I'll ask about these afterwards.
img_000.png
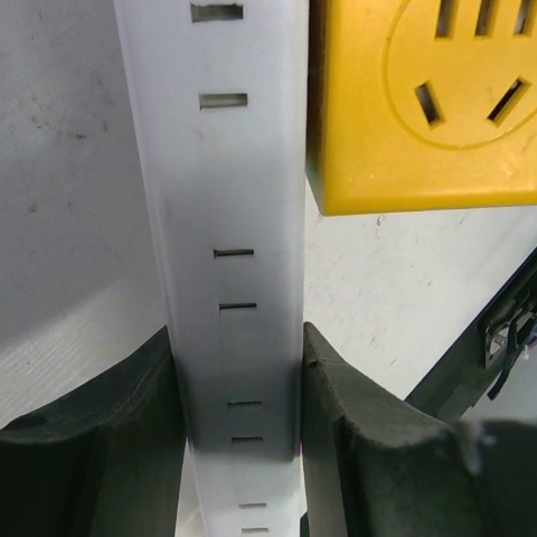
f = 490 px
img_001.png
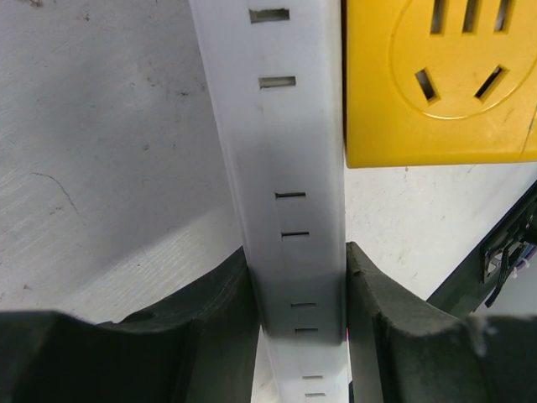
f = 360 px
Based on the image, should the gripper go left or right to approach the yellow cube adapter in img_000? right
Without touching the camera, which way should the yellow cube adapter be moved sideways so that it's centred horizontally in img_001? left
